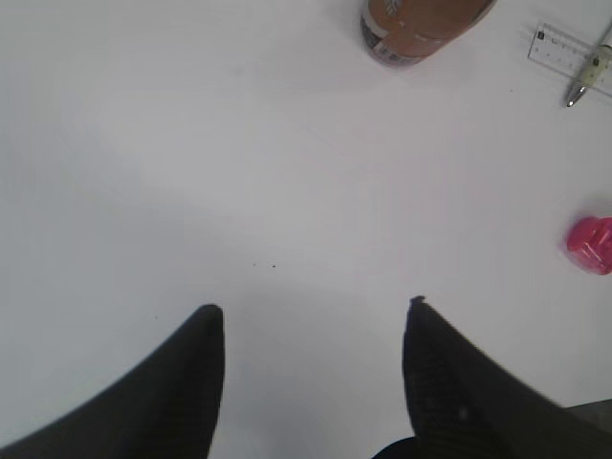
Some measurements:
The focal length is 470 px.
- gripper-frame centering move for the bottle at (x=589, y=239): 20 centimetres right, then 7 centimetres down
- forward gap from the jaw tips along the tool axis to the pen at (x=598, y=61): 27 centimetres
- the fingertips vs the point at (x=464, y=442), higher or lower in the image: higher
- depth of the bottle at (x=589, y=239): 34 centimetres
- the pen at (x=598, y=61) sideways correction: 21 centimetres right
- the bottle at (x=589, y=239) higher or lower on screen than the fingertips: higher
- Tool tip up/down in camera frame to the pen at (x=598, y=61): up
